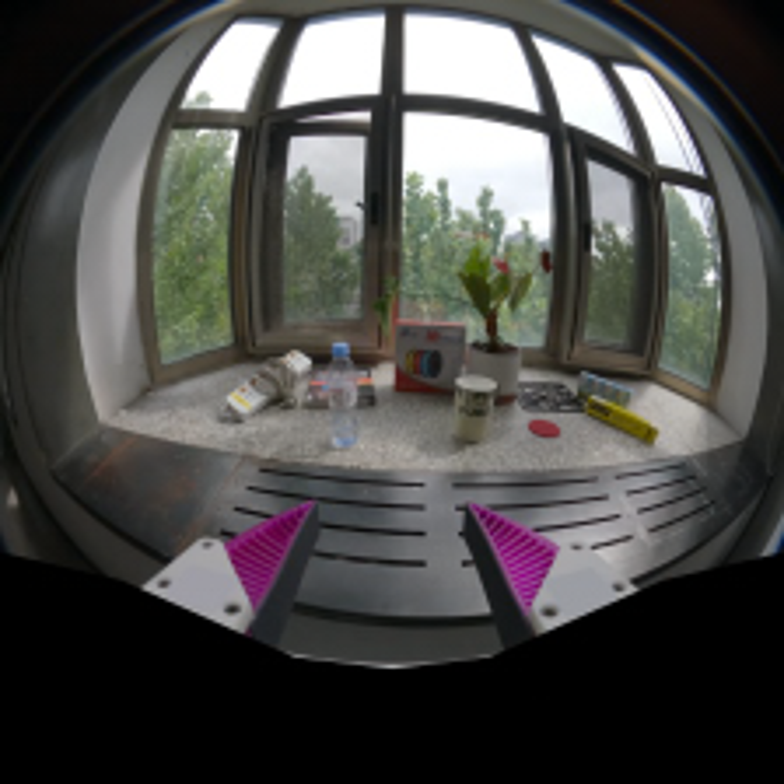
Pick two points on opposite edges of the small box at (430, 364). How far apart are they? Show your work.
Real size ≈ 20.1 cm
Edges: (430, 323), (430, 390)
Size in the image = 390 − 323 = 67 px
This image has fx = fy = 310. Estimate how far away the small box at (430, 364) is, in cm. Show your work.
Distance from the camera = focal length × real size / size in the image = 310 × 20.1 / 67 = 93.0 cm
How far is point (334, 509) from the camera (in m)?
0.466
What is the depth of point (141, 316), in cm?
80.4
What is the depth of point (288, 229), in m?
1.049
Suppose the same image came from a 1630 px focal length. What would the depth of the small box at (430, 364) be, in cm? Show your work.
Distance from the camera = focal length × real size / size in the image = 1630 × 20.1 / 67 = 489.0 cm
